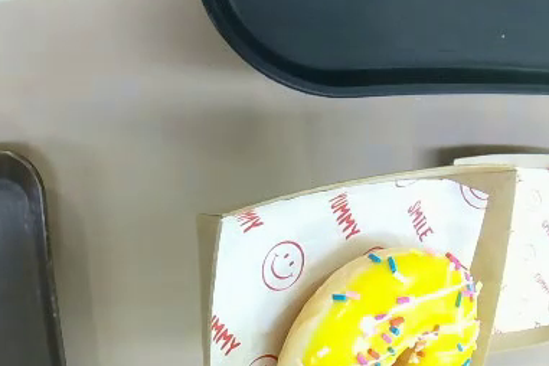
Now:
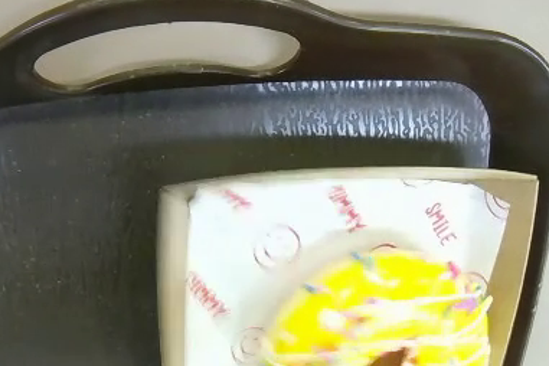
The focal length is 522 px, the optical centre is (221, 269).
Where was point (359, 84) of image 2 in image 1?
out of view
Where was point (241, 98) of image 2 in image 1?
out of view
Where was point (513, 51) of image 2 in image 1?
[7, 157]
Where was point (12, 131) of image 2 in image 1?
out of view
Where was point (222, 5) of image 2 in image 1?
out of view
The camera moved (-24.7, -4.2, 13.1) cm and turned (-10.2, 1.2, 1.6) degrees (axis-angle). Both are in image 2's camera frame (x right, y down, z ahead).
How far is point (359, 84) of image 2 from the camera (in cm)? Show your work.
Match in image 1: out of view, so can't triangulate
Depth ≈ 17.9 cm
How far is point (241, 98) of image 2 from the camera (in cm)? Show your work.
Match in image 1: out of view, so can't triangulate
Depth ≈ 17.8 cm
